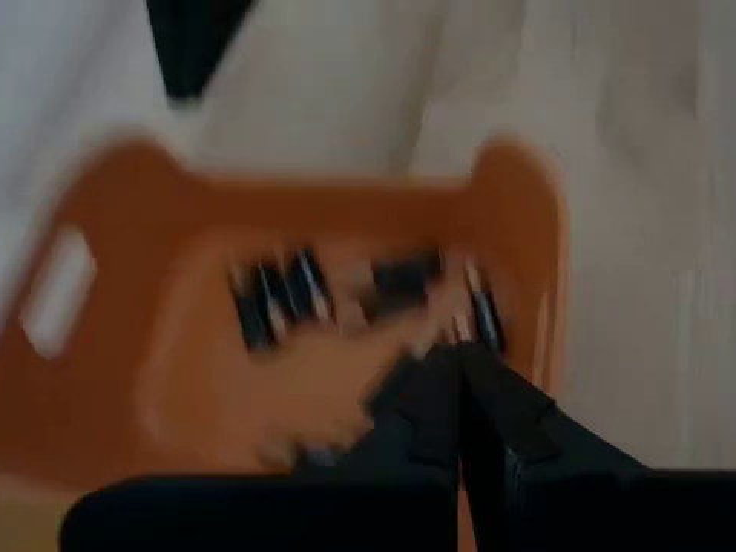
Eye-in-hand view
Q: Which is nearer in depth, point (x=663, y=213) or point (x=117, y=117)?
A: point (x=663, y=213)
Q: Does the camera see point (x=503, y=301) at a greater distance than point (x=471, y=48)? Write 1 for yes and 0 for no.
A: 0
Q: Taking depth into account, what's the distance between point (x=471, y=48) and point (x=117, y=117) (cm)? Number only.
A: 23.2
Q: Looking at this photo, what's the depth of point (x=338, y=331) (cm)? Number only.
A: 24.0
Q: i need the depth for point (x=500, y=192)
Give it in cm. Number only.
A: 19.2
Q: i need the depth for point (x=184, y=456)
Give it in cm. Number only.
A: 23.3
